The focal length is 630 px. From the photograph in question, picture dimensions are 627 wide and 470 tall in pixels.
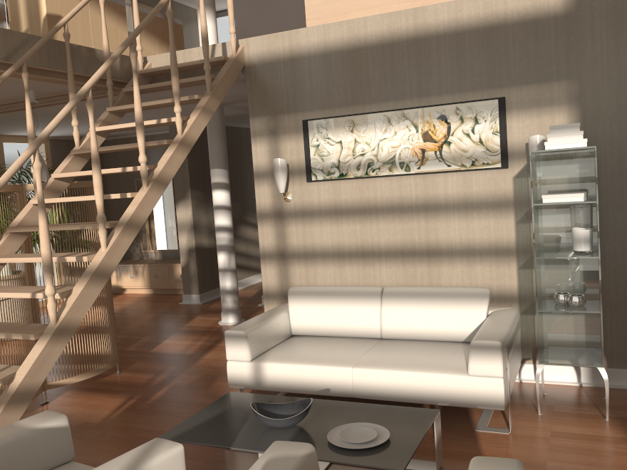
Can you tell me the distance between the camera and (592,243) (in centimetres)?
384

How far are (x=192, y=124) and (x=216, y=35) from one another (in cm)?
272

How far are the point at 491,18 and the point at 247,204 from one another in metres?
5.73

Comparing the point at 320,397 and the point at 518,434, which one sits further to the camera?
the point at 320,397

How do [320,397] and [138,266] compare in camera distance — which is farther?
[138,266]

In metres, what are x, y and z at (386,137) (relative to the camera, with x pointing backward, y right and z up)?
(-4.71, 0.54, 0.73)

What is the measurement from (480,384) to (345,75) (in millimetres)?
2502

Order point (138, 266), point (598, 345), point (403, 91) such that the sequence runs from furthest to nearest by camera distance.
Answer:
point (138, 266) > point (403, 91) > point (598, 345)

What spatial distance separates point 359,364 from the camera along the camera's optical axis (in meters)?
3.85

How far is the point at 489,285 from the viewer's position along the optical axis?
455 centimetres

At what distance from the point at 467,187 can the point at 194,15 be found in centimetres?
960

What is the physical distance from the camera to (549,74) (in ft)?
13.9

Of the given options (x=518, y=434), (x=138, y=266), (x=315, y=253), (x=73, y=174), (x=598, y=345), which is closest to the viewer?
(x=518, y=434)

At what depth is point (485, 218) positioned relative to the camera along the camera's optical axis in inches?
177

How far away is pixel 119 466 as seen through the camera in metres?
2.21

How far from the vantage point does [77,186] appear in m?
4.86

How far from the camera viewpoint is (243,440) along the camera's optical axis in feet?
10.0

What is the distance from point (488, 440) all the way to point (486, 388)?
311 mm

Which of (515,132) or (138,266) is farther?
(138,266)

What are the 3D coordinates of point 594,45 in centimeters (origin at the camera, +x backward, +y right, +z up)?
(-411, 182, 122)

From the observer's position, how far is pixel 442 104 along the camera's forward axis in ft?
14.8

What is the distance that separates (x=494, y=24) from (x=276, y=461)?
3.39 meters

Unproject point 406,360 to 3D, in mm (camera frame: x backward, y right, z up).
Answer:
(-3831, 561, -759)
